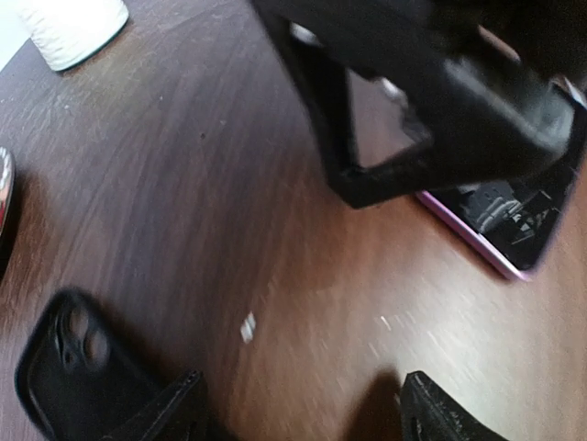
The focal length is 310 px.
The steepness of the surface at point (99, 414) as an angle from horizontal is 0°.
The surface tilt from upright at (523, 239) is 87°.
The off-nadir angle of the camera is 25°.
